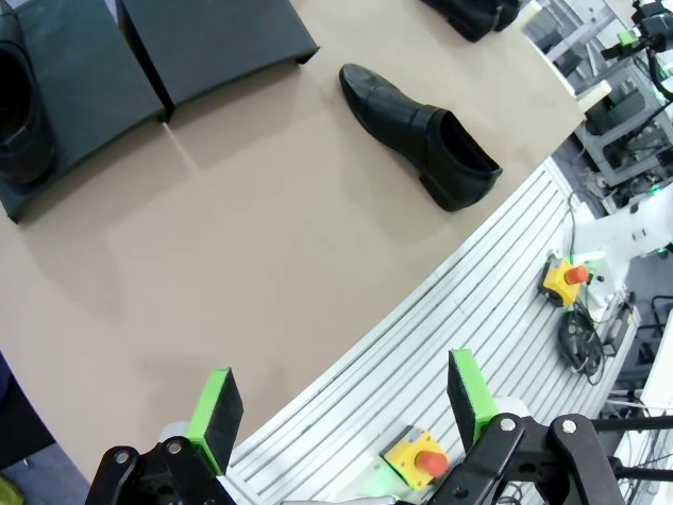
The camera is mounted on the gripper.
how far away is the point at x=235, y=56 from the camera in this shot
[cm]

41.9cm

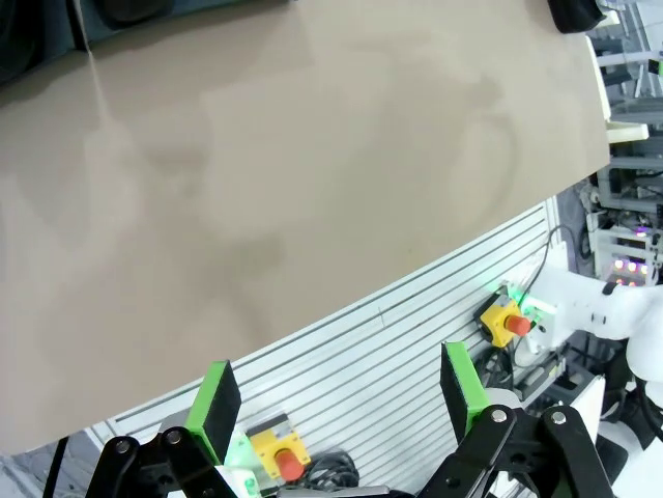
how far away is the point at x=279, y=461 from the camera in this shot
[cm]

51.2cm

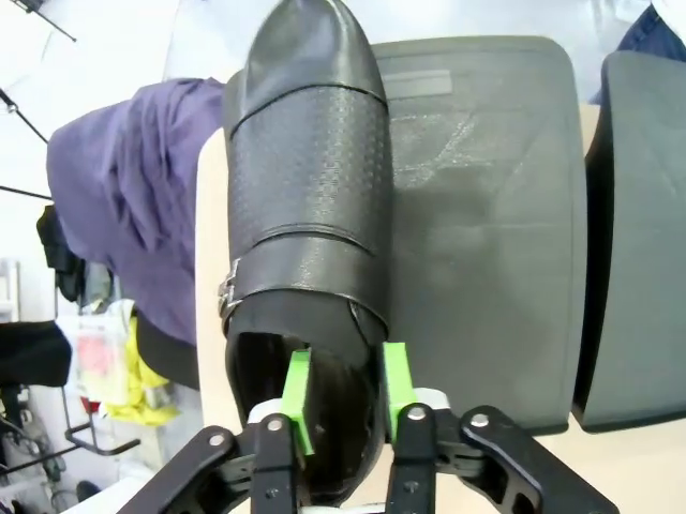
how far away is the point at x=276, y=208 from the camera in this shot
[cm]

15.5cm

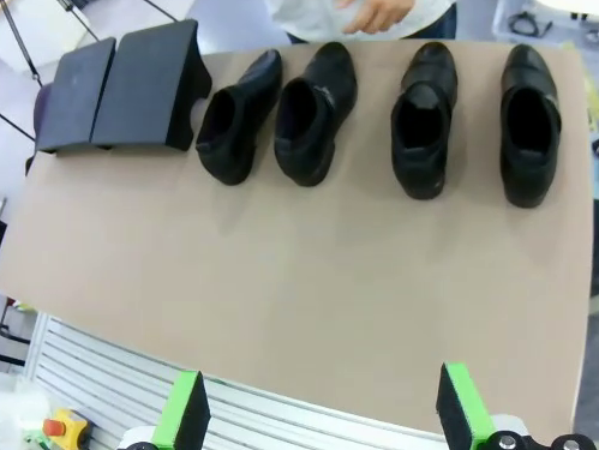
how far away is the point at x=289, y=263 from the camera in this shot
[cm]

60.7cm

